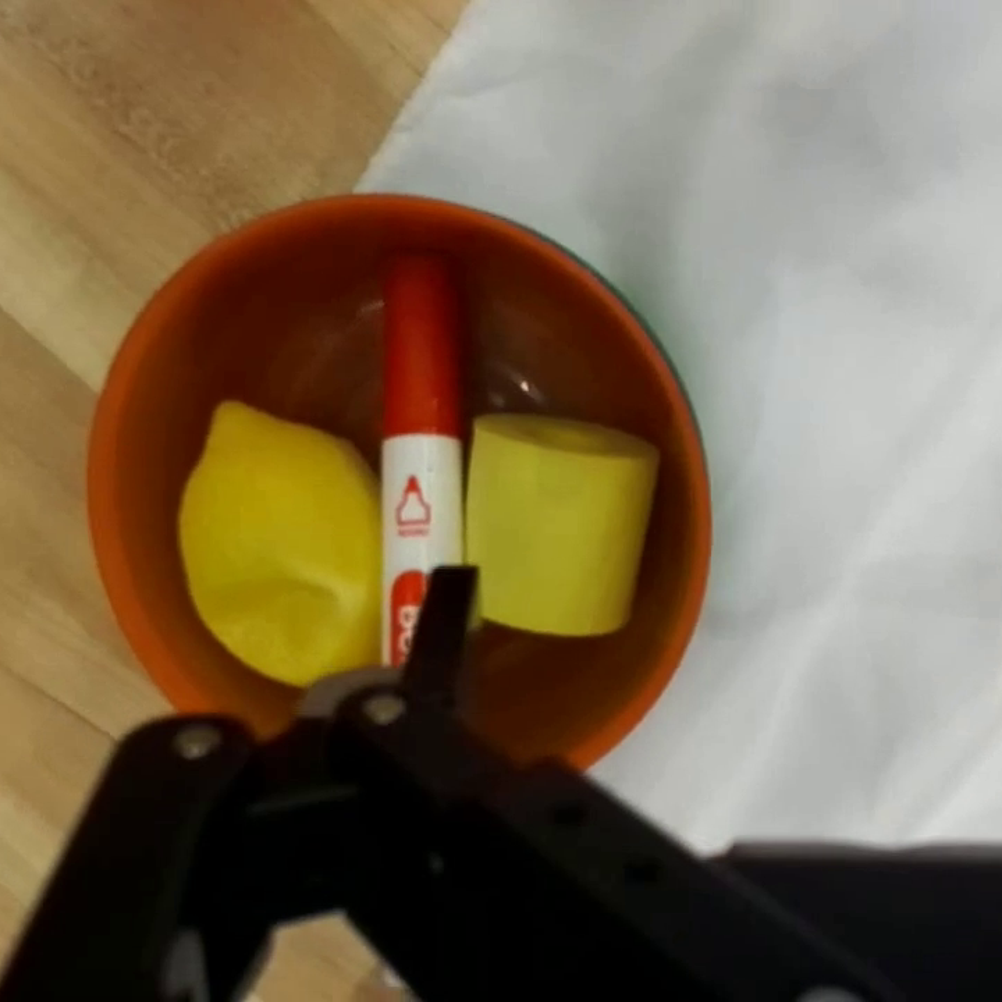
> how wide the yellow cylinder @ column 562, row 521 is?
Roughly 3.5 cm.
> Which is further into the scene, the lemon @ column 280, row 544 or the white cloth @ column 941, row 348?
I'd go with the white cloth.
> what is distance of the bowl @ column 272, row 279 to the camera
Looks like 20.3 cm.
